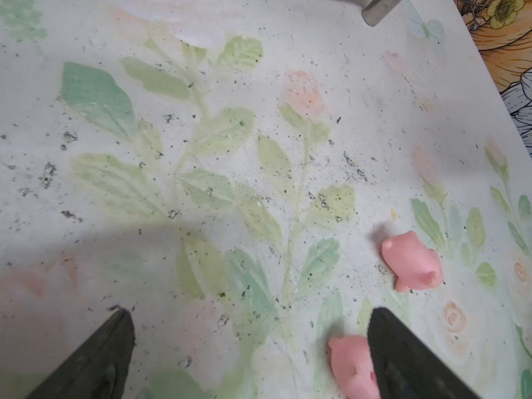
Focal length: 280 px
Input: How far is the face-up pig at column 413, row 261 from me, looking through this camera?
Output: The camera is 208 mm from the face-up pig at column 413, row 261.
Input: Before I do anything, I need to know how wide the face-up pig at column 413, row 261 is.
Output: Close to 34 mm.
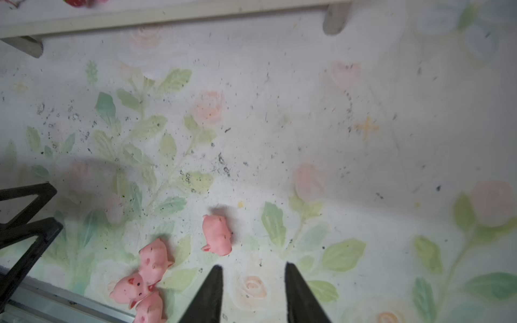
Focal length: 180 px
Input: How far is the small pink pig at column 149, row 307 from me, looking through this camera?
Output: The camera is 219 mm from the small pink pig at column 149, row 307.
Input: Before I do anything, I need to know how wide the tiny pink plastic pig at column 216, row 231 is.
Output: Close to 29 mm.
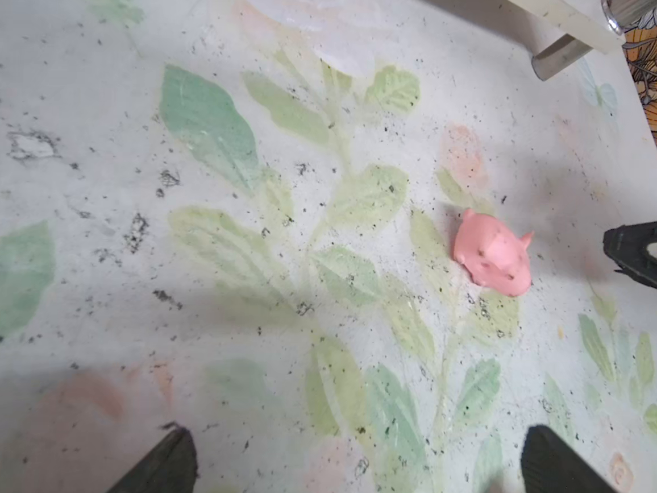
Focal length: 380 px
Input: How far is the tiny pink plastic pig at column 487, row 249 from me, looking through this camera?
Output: The camera is 203 mm from the tiny pink plastic pig at column 487, row 249.
